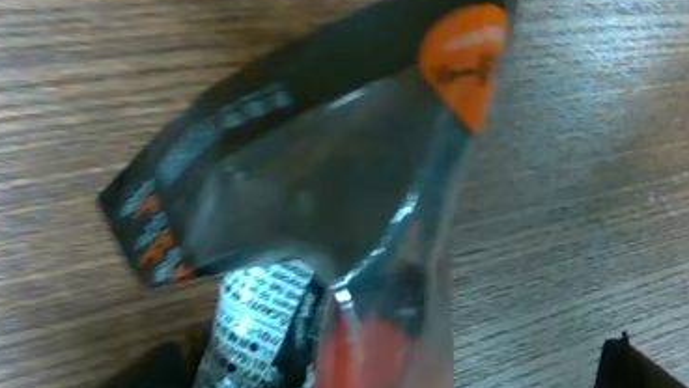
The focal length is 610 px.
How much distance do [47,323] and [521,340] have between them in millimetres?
96

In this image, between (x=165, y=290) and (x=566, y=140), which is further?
(x=566, y=140)

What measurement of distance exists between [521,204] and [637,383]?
57 mm

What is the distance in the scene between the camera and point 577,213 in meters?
0.137

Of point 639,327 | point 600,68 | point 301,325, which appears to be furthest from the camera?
point 639,327

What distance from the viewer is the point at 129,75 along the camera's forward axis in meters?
0.097

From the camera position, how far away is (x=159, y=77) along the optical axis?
9.9cm

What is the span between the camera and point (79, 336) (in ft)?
0.339

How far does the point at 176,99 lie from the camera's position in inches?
3.96

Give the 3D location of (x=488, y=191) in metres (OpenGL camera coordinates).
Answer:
(0.031, 0.001, -0.126)

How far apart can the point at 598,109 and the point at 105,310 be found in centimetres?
10.8

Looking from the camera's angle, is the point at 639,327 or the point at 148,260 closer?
the point at 148,260

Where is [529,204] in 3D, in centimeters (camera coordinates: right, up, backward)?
(4.1, -0.2, -13.1)

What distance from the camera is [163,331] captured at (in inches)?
4.26

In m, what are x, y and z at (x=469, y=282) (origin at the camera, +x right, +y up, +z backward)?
(0.027, -0.019, -0.130)

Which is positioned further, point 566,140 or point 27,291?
point 566,140

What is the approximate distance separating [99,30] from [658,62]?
4.72 inches

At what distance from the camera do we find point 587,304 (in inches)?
5.66

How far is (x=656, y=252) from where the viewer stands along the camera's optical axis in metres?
0.149

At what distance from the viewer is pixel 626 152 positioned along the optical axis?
5.46 inches

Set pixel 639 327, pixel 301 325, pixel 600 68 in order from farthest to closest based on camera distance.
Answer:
1. pixel 639 327
2. pixel 600 68
3. pixel 301 325

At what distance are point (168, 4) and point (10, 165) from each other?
3.4cm

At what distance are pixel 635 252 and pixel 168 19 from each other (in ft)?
0.393
